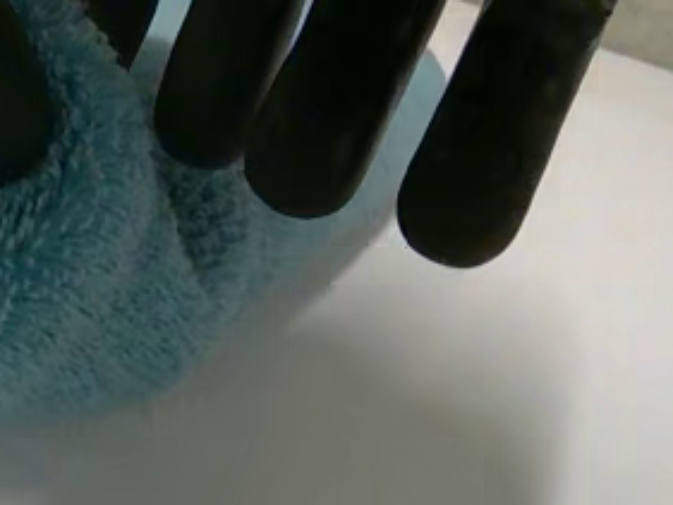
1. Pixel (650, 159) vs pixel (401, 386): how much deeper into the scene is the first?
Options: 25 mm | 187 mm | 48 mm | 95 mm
187 mm
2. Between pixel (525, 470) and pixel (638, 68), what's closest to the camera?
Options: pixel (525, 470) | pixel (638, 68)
pixel (525, 470)
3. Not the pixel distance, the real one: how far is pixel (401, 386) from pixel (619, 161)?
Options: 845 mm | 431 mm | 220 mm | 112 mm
220 mm
